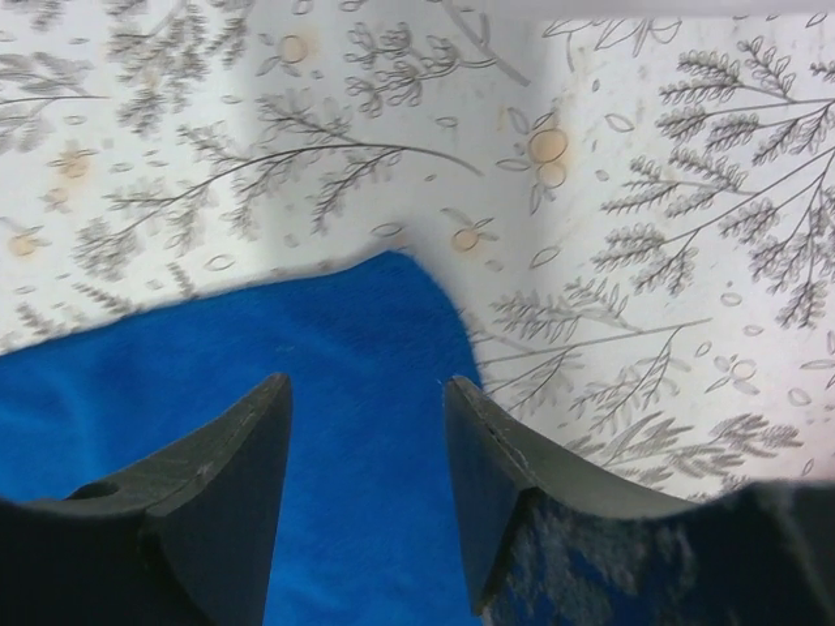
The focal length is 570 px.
Prompt: Distance of the blue towel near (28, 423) from the lens? Answer in a sentence.
Response: Looking through the camera, the blue towel is about 9.8 inches away.

Prompt: how much do we shift the wrist sideways to center the fingers on the blue towel
Answer in a sentence.
Response: Lining my fingers up with the blue towel takes a sideways move of 5.9 inches left.

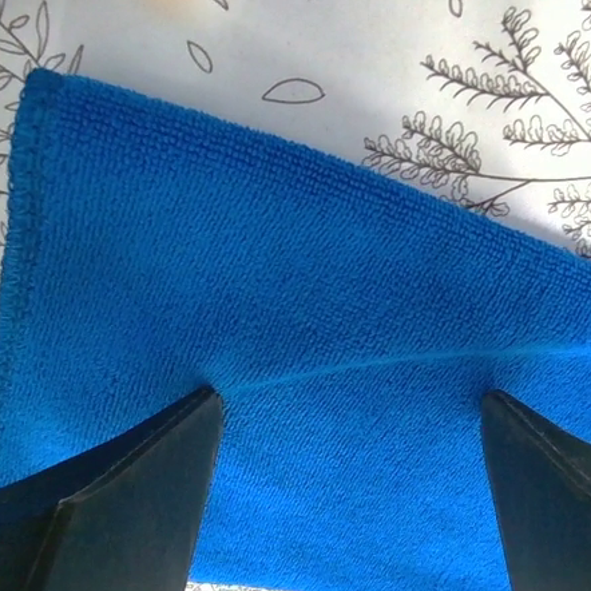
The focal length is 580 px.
Prompt: Distance of the blue towel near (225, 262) from the lens? Answer in a sentence.
Response: Looking through the camera, the blue towel is about 4.9 inches away.

Prompt: how much do we shift the wrist sideways to center the fingers on the blue towel
Answer in a sentence.
Response: Lining my fingers up with the blue towel takes a sideways move of 1.0 inches left.

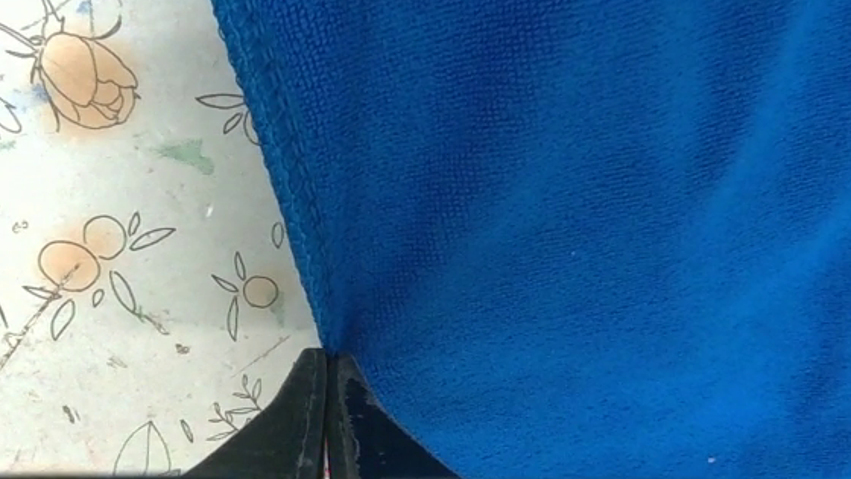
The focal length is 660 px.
Prompt: Distance of the blue cloth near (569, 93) from the lens? Answer in a sentence.
Response: Looking through the camera, the blue cloth is about 5.5 inches away.

Prompt: how much do we shift the wrist sideways to center the fingers on the blue cloth
Answer in a sentence.
Response: Lining my fingers up with the blue cloth takes a sideways move of 2.0 inches right.

